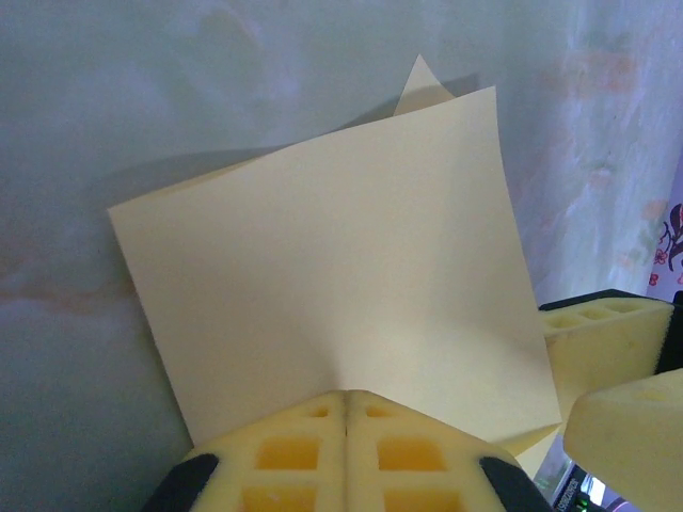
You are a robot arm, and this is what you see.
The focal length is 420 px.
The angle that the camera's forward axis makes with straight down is 49°.
